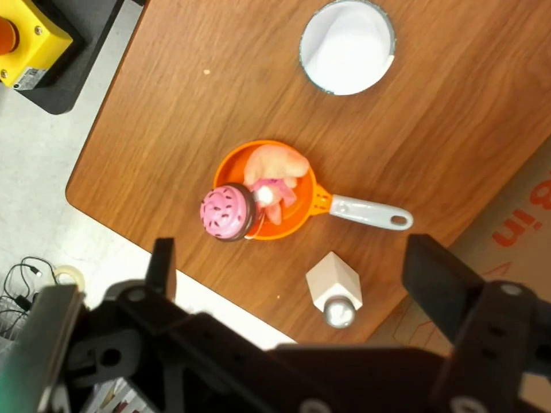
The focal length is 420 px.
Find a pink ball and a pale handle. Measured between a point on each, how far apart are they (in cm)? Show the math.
Pink ball: at (224, 212), depth ≈ 32.9 cm
Pale handle: at (369, 212), depth ≈ 34.0 cm
Gap in the image plane ≈ 11.7 cm
Depth gap = 34.0 - 32.9 = 1.1 cm
Total distance = √(gap in the image plane² + depth gap²) = √(11.7² + 1.1²) = 11.8 cm
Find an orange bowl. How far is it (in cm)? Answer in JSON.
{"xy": [283, 229], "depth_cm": 37.3}
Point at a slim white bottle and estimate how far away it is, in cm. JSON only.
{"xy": [334, 281], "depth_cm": 35.0}
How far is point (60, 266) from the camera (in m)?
1.381
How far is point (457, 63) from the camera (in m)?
0.330
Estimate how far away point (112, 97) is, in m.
0.394
